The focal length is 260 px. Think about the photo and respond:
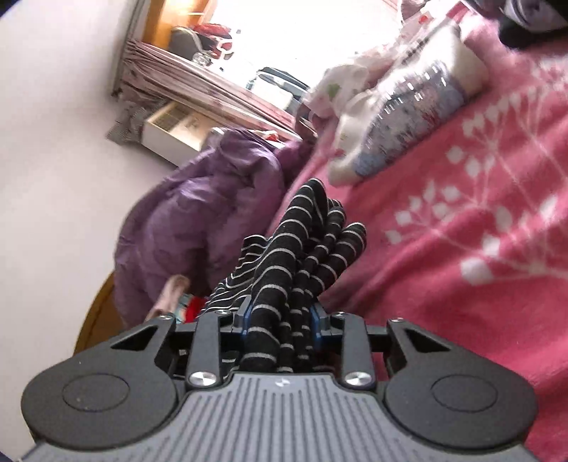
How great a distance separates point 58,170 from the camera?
5.053 ft

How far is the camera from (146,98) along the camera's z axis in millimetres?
2085

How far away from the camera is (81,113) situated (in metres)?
1.824

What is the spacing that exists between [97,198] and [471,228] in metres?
2.187

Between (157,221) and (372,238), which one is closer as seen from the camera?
(372,238)

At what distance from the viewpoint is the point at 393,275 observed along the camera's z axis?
161 millimetres

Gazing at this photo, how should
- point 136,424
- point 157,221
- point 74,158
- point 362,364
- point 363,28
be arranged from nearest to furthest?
point 136,424 → point 362,364 → point 157,221 → point 74,158 → point 363,28

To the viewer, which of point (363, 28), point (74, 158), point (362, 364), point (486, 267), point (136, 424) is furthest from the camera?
point (363, 28)

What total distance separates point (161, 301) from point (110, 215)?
153.1 cm

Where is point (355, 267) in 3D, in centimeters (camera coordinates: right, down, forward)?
(6.1, 2.3, 20.9)

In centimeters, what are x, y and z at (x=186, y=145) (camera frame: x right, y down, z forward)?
(-75.5, -75.5, 193.5)

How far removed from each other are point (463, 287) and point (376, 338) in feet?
0.194

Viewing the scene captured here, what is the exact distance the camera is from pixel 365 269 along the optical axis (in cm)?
19.6

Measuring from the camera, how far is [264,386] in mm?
51

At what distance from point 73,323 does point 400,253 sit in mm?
1776

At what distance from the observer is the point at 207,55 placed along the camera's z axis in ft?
6.678

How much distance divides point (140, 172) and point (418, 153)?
2.270m

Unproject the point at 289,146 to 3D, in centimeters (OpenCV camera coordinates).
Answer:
(2.6, -27.9, 76.3)

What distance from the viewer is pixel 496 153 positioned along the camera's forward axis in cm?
11.2

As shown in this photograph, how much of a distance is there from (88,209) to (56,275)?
56.8 cm

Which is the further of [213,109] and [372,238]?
[213,109]

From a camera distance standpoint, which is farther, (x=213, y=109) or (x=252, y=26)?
(x=252, y=26)

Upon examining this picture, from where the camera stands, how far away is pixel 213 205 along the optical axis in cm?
74.1
